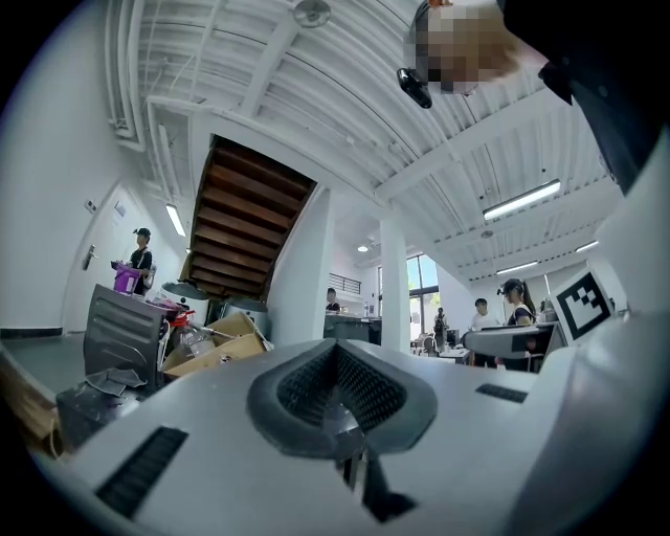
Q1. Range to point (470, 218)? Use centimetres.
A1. 210.9 centimetres.

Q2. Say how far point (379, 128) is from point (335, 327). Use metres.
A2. 1.910 metres.

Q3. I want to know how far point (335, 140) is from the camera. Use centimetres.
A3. 134.7 centimetres.

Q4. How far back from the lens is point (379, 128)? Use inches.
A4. 47.1 inches.

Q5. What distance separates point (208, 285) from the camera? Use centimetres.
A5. 218.1 centimetres.

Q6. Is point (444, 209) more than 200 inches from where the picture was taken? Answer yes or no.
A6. No.

